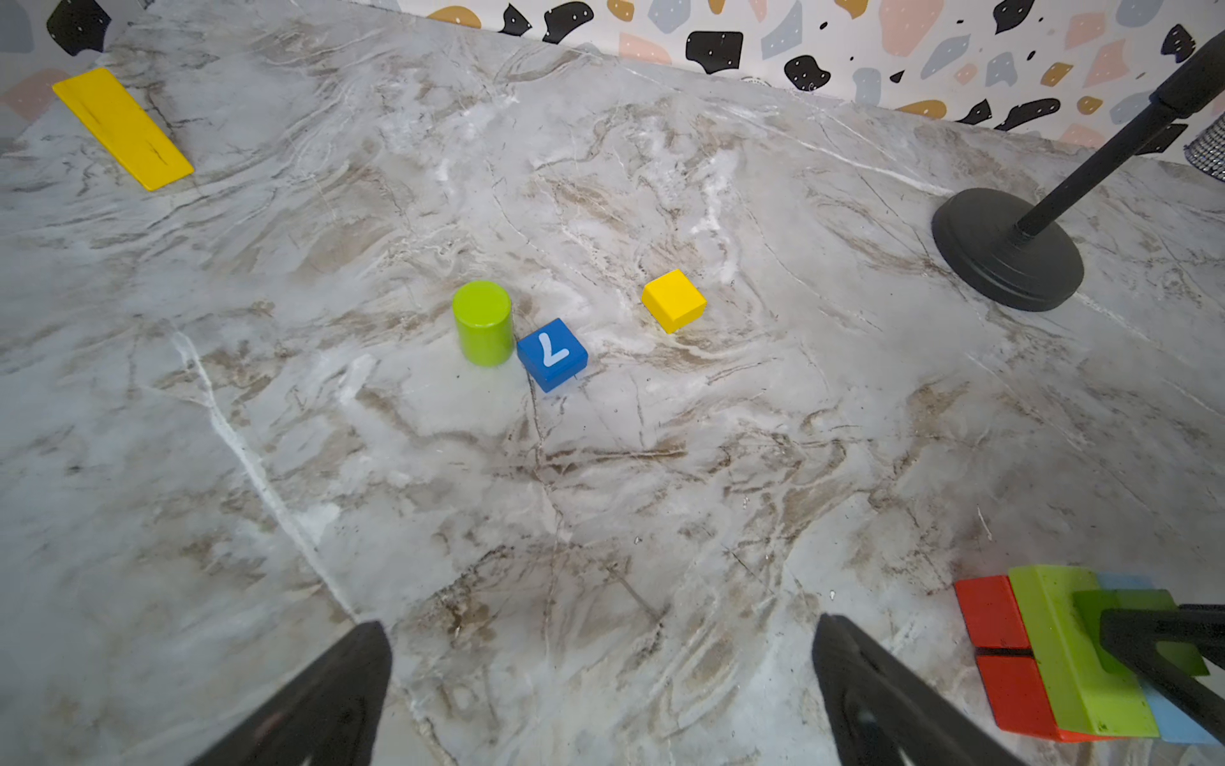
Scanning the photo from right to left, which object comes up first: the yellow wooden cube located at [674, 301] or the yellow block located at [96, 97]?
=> the yellow wooden cube
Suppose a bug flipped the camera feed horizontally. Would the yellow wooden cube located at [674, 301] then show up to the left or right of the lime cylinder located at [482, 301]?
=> left
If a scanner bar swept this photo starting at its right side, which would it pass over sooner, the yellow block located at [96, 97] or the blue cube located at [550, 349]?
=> the blue cube
